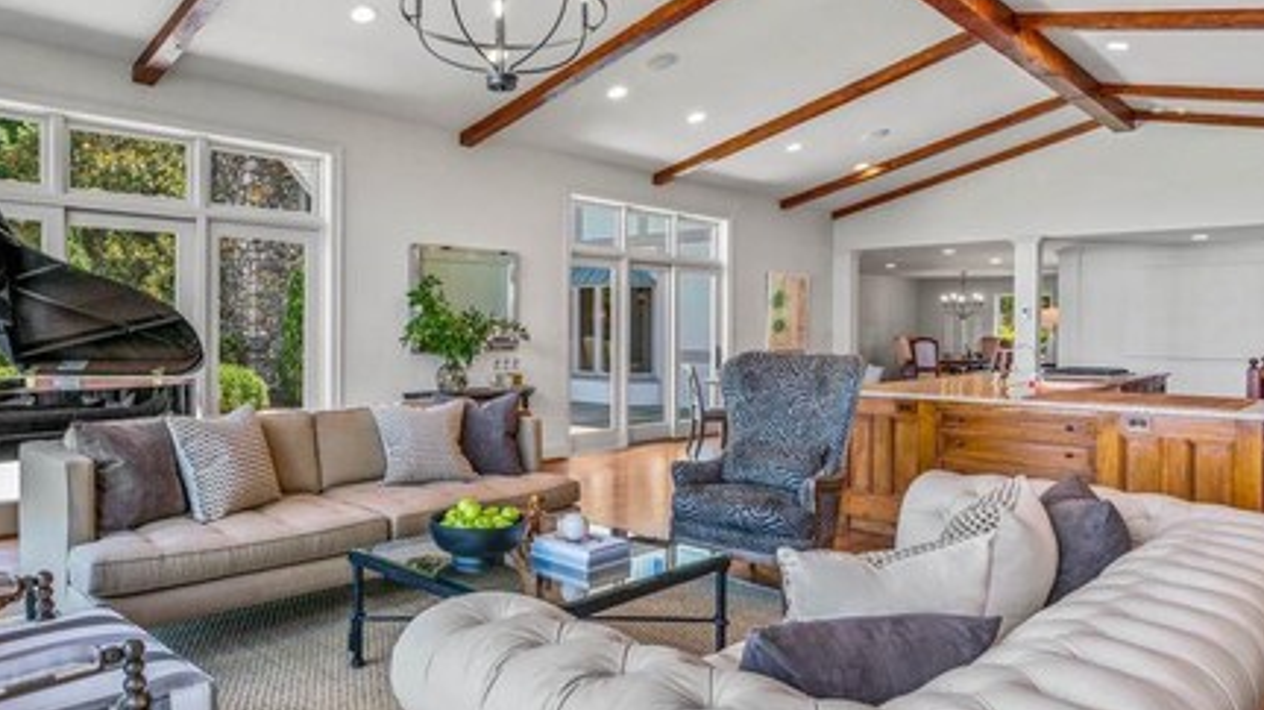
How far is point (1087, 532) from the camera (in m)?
2.182
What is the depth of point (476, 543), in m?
3.244
